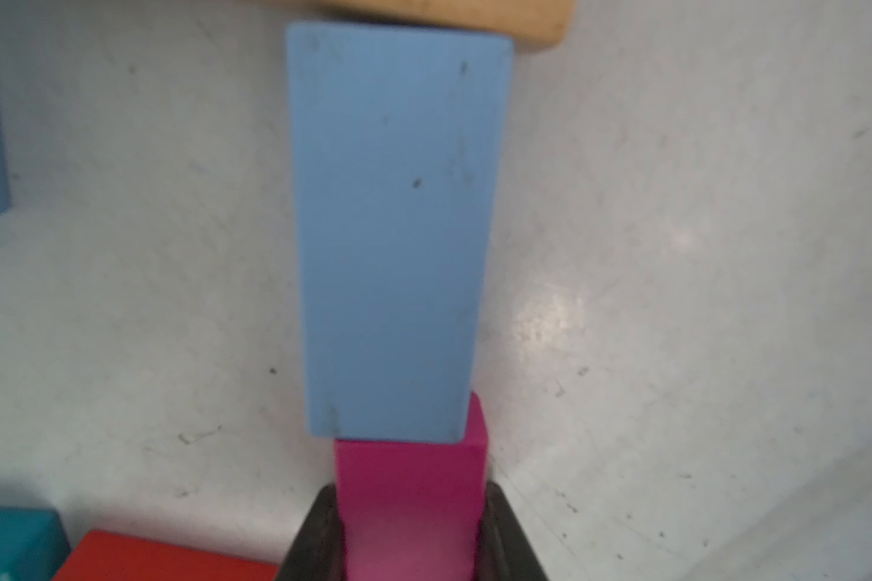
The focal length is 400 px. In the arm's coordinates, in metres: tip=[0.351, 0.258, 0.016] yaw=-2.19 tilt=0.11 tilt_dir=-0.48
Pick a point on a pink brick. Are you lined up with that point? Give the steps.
Pink brick: pixel (411, 515)
Spot straight below the gripper: (418, 507)
Error right in the picture ≈ -0.001 m
Error up in the picture ≈ 0.012 m (measured parallel to the ground, though from here the point appears below the landing spot)
Picture right, in the arm's axes = (cos(yaw), sin(yaw)) = (cos(-2.19), sin(-2.19)) = (-0.580, -0.814)
Picture up, in the arm's axes = (-sin(yaw), cos(yaw)) = (0.814, -0.580)
Move = error right × picture right + error up × picture up = -0.001 × (-0.580, -0.814) + 0.012 × (0.814, -0.580) = (0.010, -0.006) m
Target = tip + move = (0.351, 0.258) + (0.010, -0.006) = (0.361, 0.252) m
Length of the move = √(0.010² + (-0.006)²) = 0.012 m
Lined up (within 0.02 m)? 0.012 < 0.02, so yes
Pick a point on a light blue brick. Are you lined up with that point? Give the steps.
Light blue brick: pixel (391, 231)
Spot straight below the gripper: (418, 507)
Error right in the picture ≈ -0.005 m
Error up in the picture ≈ 0.067 m
Picture right, in the arm's axes = (cos(yaw), sin(yaw)) = (cos(-2.19), sin(-2.19)) = (-0.580, -0.814)
Picture up, in the arm's axes = (-sin(yaw), cos(yaw)) = (0.814, -0.580)
Move = error right × picture right + error up × picture up = -0.005 × (-0.580, -0.814) + 0.067 × (0.814, -0.580) = (0.057, -0.035) m
Target = tip + move = (0.351, 0.258) + (0.057, -0.035) = (0.408, 0.223) m
Length of the move = √(0.057² + (-0.035)²) = 0.067 m
Lined up (within 0.02 m)? 0.067 ≥ 0.02, so no
